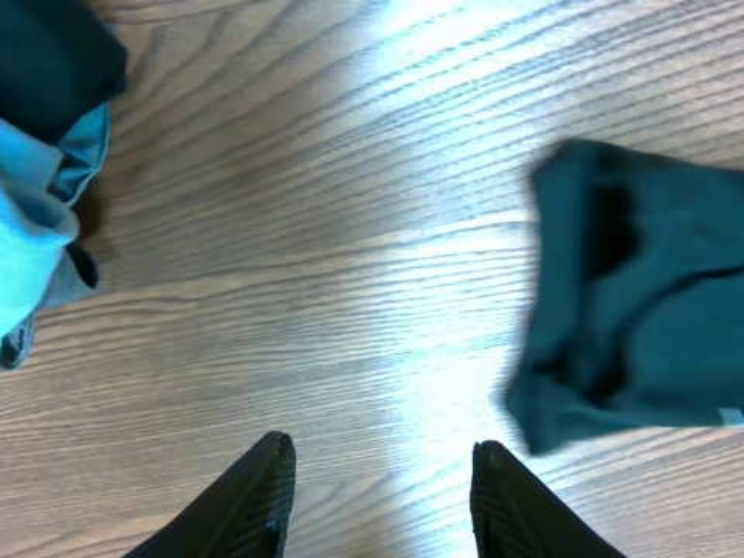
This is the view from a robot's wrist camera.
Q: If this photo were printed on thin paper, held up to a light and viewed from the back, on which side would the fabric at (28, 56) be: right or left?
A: right
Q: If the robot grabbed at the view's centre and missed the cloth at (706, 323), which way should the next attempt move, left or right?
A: right
